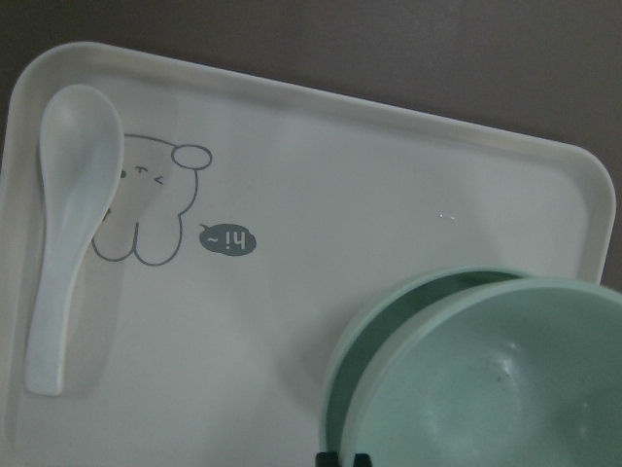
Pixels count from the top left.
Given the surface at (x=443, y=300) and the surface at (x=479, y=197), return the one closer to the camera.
The surface at (x=443, y=300)
